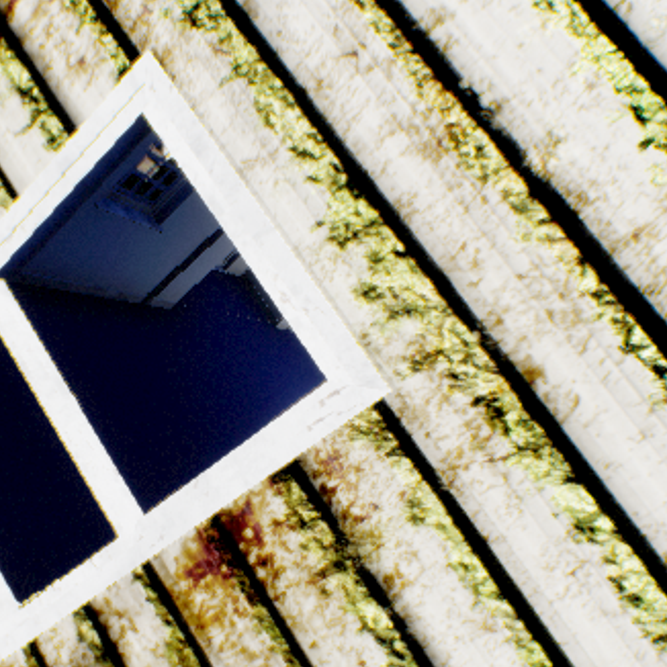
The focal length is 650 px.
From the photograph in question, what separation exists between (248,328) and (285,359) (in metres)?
0.97

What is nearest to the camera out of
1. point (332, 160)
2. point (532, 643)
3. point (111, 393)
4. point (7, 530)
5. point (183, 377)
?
point (532, 643)

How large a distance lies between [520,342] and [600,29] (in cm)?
59

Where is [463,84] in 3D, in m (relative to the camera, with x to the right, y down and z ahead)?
(0.24, -0.49, 1.50)

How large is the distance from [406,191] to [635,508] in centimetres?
79

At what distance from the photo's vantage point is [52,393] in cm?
173

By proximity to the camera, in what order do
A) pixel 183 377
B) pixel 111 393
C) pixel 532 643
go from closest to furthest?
pixel 532 643 → pixel 111 393 → pixel 183 377

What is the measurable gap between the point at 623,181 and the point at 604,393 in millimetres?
399

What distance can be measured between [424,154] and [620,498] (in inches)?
31.5

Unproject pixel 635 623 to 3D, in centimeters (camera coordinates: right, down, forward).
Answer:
(58, 57, 134)

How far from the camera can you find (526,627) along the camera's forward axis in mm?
1387

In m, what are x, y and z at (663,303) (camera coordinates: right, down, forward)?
(0.59, -0.04, 1.38)

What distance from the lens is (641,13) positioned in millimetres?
1426

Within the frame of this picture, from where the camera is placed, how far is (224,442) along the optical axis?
6859mm

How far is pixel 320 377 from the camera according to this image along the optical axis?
39.6ft

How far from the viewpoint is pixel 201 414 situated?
22.5ft

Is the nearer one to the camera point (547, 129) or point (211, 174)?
point (547, 129)

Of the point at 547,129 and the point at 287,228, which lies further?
the point at 287,228

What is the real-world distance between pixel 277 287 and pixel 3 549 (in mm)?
2867

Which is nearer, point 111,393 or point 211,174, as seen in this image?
point 211,174

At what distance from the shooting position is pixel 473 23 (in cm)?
150

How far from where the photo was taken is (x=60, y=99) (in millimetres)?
1772

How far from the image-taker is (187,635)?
1.58 meters
